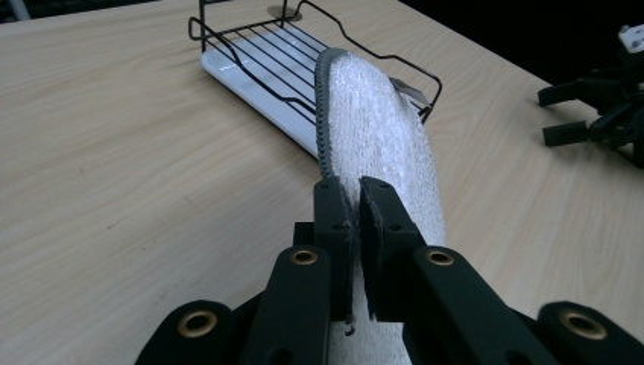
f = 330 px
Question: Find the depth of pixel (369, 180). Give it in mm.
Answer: Pixel (369, 180) is at a depth of 108 millimetres.

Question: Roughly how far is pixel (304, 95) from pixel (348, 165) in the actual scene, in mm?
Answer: The real-world distance between pixel (304, 95) and pixel (348, 165) is approximately 203 millimetres.

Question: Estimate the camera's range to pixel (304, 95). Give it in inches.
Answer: Pixel (304, 95) appears at a camera distance of 12.4 inches.

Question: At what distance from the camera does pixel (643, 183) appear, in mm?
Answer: The estimated depth of pixel (643, 183) from the camera is 383 millimetres.

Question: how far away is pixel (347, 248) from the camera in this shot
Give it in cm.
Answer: In camera coordinates, pixel (347, 248) has a depth of 7.8 centimetres.

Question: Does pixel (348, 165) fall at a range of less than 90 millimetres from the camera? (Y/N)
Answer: N.

